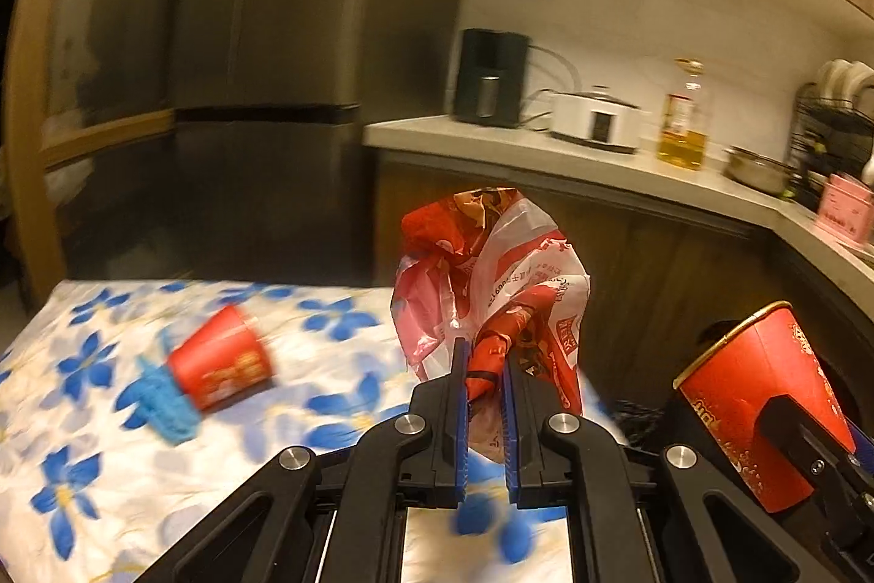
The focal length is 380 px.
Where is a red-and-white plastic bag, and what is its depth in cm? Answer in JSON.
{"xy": [489, 271], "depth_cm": 12.9}
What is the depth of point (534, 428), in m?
0.078
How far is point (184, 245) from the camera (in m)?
0.987
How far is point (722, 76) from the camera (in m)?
1.032
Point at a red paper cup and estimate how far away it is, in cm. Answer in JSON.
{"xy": [224, 357], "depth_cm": 24.1}
